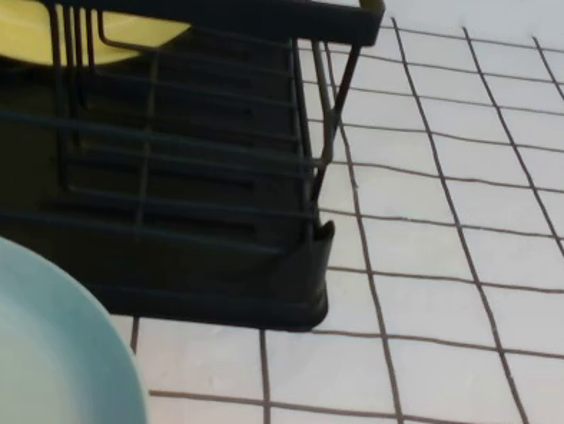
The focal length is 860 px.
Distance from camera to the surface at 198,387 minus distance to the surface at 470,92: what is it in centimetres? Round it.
-22

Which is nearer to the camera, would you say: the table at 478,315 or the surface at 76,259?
surface at 76,259

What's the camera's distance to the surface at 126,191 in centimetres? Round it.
38

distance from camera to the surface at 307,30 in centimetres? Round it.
27

